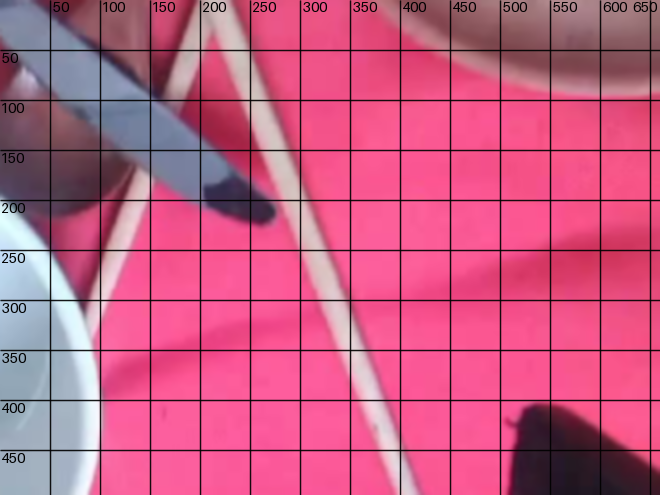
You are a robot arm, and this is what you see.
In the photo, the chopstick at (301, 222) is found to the right of the gripper.
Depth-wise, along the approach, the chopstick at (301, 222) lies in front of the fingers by 4.4 in.
